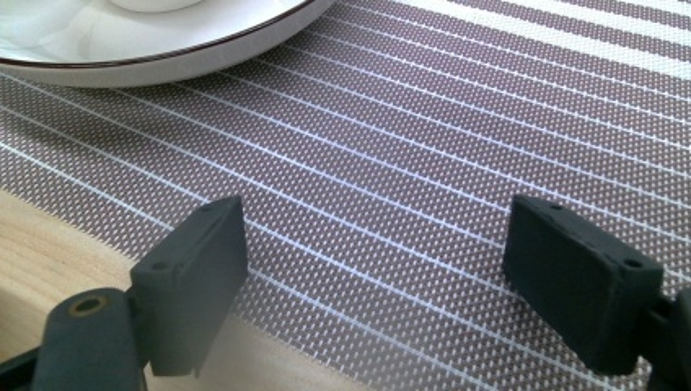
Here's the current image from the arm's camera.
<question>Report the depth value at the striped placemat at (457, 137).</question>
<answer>Close to 5.0 inches.</answer>
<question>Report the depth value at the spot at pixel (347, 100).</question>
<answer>Close to 5.4 inches.</answer>
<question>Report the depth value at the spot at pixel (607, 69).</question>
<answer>Close to 5.6 inches.</answer>
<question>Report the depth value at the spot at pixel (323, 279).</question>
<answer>Close to 4.0 inches.</answer>
